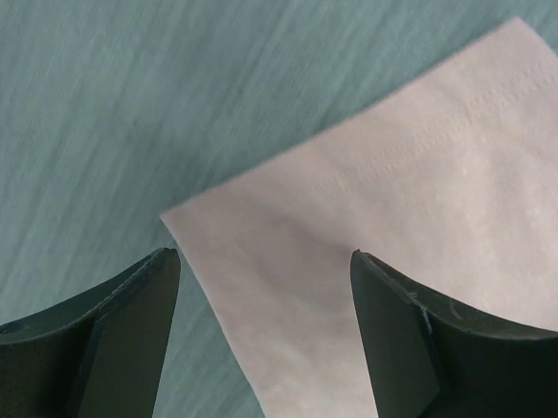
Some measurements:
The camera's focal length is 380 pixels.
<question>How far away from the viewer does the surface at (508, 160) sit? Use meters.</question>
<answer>0.145</answer>
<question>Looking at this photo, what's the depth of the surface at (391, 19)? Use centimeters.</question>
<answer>14.6</answer>
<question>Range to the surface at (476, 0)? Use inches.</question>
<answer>5.5</answer>
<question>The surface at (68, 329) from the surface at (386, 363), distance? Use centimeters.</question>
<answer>8.3</answer>
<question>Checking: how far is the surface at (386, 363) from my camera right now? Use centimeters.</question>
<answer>10.8</answer>
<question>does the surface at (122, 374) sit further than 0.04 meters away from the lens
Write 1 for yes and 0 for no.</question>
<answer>1</answer>
